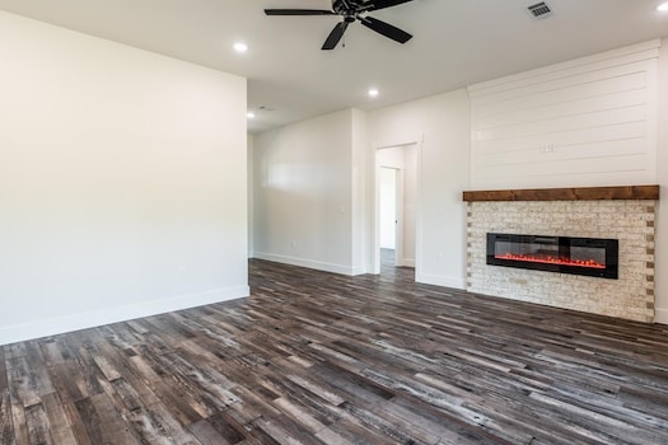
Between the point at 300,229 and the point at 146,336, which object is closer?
the point at 146,336

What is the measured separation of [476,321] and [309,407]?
237 cm

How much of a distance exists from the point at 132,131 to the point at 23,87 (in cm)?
97

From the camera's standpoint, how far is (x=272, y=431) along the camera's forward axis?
2076 mm

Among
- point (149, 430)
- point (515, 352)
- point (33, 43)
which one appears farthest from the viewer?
point (33, 43)

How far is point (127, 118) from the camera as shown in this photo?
4149 mm

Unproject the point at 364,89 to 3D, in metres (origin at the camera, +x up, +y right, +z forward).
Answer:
(2.08, 0.49, 5.38)

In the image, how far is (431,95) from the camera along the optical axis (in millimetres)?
5633

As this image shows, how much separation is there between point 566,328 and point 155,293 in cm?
469

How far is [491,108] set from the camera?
4913 mm

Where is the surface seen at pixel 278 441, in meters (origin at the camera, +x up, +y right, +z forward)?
(-1.19, -0.30, 1.99)

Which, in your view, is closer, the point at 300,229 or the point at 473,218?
the point at 473,218

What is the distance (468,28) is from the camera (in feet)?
11.2

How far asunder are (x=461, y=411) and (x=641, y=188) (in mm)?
3378

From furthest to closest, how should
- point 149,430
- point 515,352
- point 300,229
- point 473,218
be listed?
point 300,229, point 473,218, point 515,352, point 149,430

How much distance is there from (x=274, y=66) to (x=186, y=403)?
387 centimetres

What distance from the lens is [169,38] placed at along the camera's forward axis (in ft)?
12.8

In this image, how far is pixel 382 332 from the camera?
142 inches

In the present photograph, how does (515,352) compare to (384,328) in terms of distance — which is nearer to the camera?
(515,352)

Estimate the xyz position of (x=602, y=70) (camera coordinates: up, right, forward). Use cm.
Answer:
(182, 321, 395)

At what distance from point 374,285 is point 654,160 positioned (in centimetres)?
392

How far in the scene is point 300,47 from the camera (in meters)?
3.96

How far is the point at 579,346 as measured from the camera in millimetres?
3168
